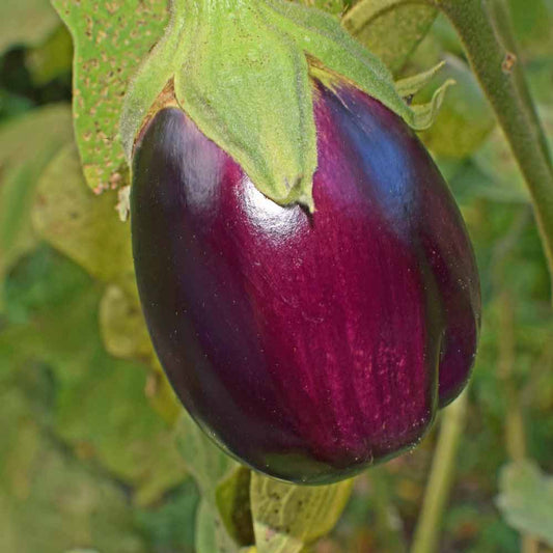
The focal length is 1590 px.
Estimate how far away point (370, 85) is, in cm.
48.1
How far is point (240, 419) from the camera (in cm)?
47.8
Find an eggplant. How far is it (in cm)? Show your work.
Position in the image: (305, 291)
Edge pixels: (184, 107), (405, 449)
Size in the image = √((405 - 184)² + (449 - 107)²) = 407 px
Physical size ≈ 12.0 cm
Distance = focal length × physical size / size in the image = 1590 × 12.0 / 407 = 46.9 cm
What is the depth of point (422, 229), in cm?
47.1
